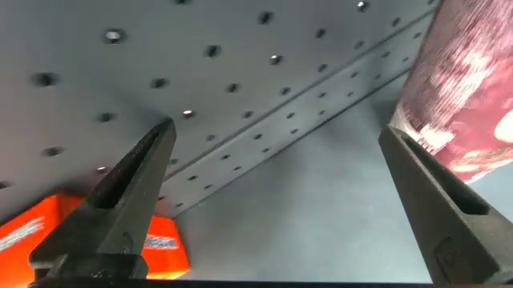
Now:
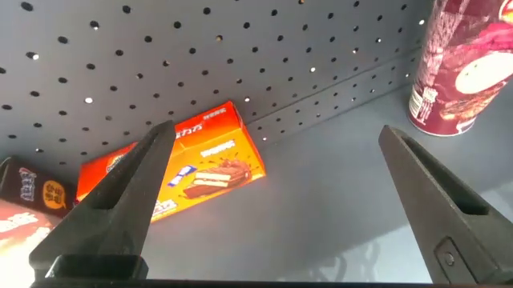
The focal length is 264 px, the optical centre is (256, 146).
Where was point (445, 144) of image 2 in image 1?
hidden
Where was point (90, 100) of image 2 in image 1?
out of view
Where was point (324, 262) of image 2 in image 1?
out of view
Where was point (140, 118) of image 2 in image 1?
out of view
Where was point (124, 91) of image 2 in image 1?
out of view
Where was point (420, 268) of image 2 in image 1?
out of view
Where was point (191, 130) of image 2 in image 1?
out of view
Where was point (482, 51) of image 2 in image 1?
out of view
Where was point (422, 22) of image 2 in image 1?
out of view
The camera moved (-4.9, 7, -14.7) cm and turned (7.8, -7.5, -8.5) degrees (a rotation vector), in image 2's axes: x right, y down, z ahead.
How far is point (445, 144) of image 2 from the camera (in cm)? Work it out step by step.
Match in image 1: hidden, so can't triangulate
Depth by eye: about 28.8 cm
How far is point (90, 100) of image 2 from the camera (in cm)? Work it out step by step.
Match in image 1: out of view, so can't triangulate
Depth by eye: about 22.5 cm
